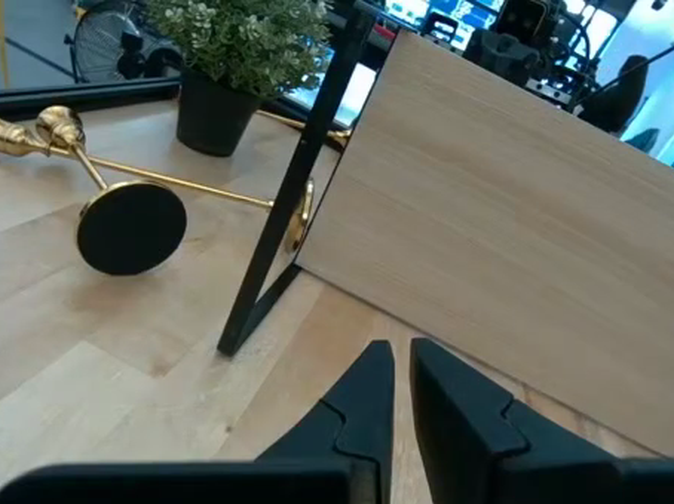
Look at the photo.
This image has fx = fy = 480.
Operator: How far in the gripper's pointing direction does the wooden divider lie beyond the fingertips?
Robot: Approximately 24.8 centimeters.
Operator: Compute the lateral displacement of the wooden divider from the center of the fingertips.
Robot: 12.3 centimeters right.
